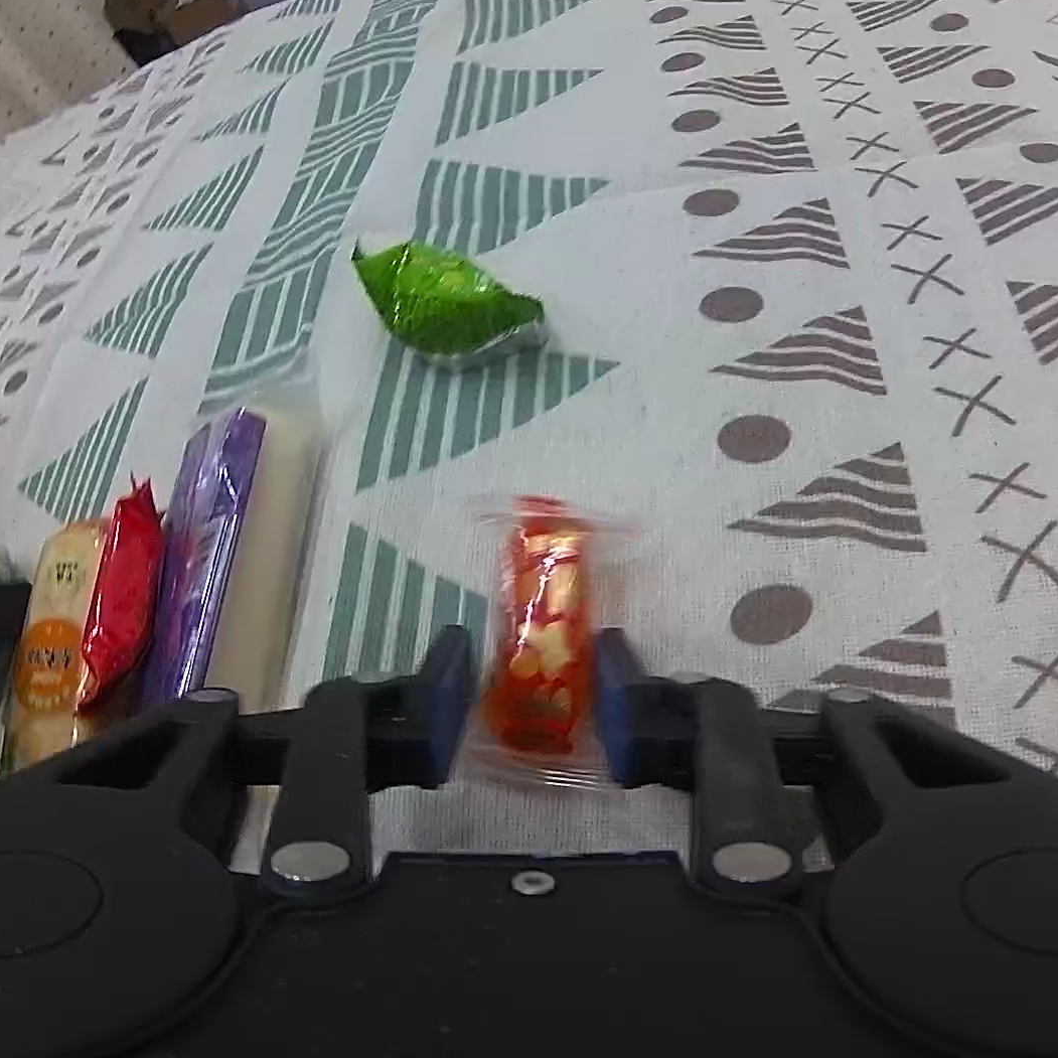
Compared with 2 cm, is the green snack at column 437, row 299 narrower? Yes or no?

no

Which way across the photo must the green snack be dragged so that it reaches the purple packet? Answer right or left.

left

